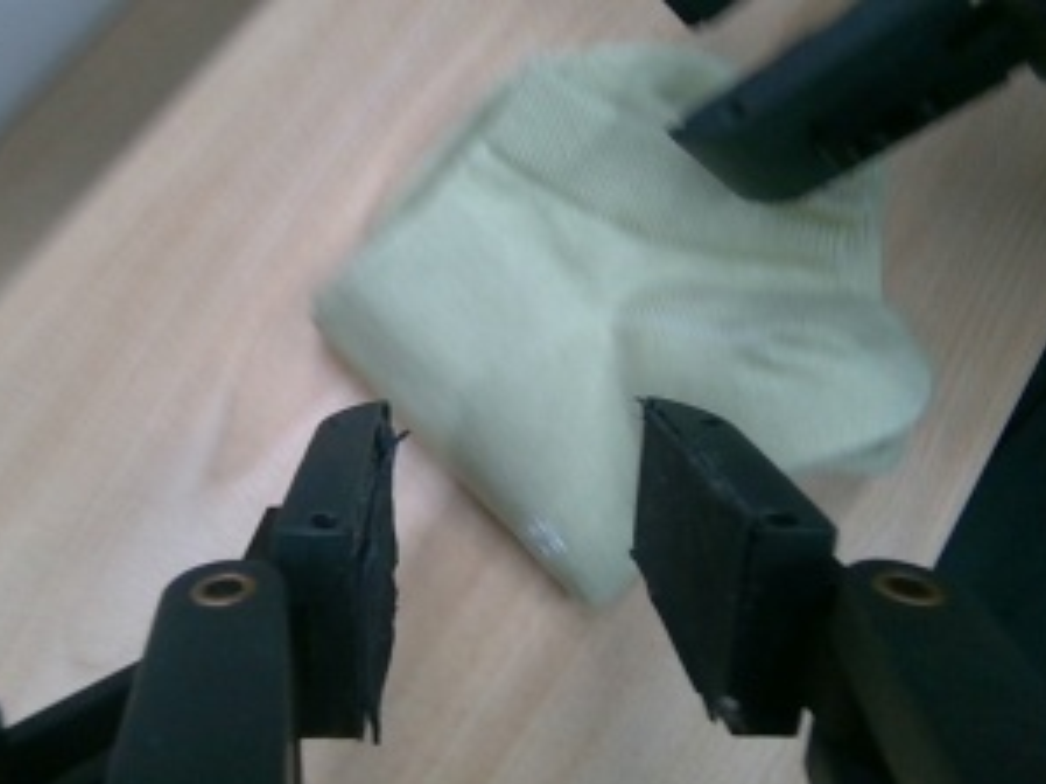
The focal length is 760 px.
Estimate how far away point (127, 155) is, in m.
0.167
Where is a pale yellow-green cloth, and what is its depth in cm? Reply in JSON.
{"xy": [568, 285], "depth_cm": 15.3}
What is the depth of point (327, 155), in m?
0.169
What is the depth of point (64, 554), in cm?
14.7
